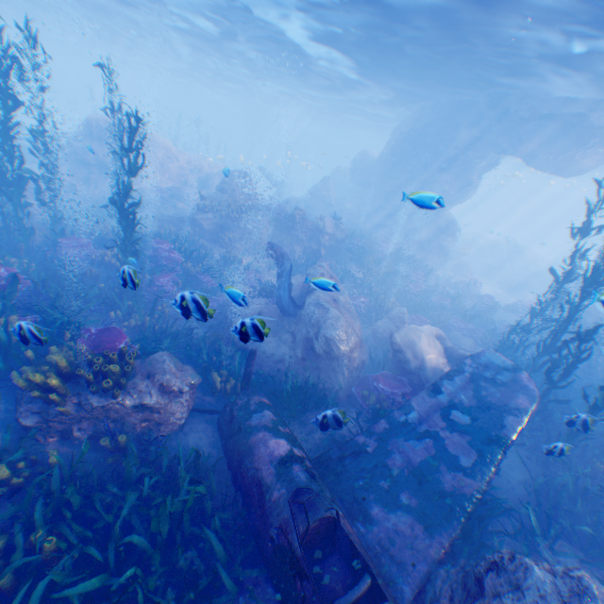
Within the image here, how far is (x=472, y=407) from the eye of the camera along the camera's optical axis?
7121mm

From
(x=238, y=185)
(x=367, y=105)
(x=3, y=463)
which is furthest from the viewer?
(x=367, y=105)

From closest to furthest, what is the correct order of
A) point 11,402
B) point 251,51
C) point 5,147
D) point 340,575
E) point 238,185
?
point 340,575, point 11,402, point 5,147, point 238,185, point 251,51

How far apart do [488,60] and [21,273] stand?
22.5 metres

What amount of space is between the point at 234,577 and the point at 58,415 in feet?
13.6

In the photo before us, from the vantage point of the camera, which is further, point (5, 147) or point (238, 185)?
point (238, 185)

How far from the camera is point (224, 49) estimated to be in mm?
25922

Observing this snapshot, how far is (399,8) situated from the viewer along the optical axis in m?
13.0

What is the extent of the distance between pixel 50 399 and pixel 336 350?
6.81 metres

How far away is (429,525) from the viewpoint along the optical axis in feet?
17.5

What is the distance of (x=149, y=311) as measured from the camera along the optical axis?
425 inches

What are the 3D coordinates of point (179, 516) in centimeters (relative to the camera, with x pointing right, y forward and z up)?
(-200, 494, -351)

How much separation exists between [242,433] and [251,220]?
13.3 metres

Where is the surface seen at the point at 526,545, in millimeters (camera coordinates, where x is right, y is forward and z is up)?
(4392, 5918, -4781)

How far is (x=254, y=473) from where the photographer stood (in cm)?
521

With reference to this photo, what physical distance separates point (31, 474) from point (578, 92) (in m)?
26.7

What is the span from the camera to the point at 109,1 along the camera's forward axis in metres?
21.7

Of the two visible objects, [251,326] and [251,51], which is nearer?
[251,326]

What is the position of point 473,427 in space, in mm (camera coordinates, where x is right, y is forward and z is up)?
(3802, 6703, -2796)

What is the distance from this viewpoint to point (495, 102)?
19609mm

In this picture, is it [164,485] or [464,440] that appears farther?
[464,440]

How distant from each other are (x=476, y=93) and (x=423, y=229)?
10.2 meters

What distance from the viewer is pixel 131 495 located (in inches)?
181
